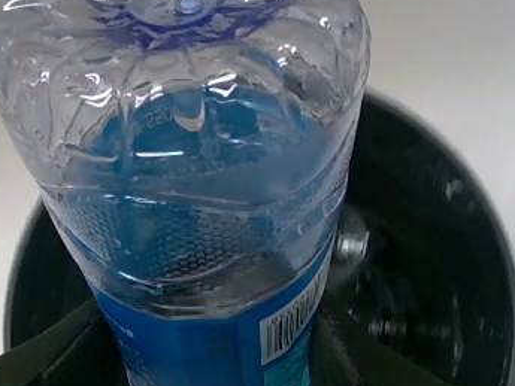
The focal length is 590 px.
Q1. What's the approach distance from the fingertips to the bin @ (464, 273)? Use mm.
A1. 48mm

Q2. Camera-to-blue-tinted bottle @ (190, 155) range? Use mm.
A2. 90mm

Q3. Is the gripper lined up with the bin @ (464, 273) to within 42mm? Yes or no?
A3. no

